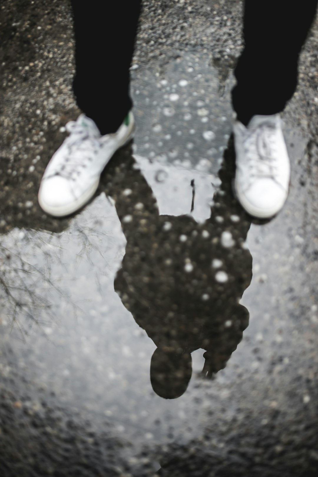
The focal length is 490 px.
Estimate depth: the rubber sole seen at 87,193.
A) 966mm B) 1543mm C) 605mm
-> A)
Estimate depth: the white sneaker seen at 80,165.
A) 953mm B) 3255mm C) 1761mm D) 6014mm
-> A)
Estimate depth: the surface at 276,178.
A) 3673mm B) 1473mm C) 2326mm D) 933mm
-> D)
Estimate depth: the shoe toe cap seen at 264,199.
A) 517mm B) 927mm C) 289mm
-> B)
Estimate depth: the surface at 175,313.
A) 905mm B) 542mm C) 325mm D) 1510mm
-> A)
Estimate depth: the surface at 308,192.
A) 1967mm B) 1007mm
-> B)
